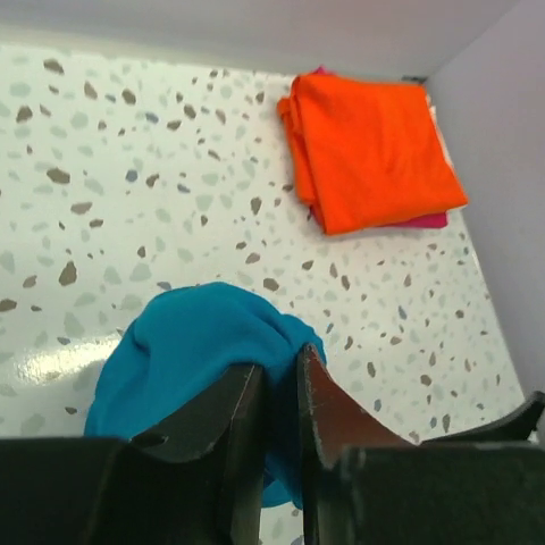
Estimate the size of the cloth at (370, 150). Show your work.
Real size ≈ 20.1 cm
Opposite edges: (355, 80), (387, 222)
Size in the image = sqrt((387 - 355)^2 + (222 - 80)^2) = 146 px
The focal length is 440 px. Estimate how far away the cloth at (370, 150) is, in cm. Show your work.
Depth = focal length * real size / size in the image = 440 * 20.1 / 146 = 60.6 cm
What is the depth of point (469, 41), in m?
0.75
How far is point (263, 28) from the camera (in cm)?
58.3
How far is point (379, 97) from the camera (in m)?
0.61
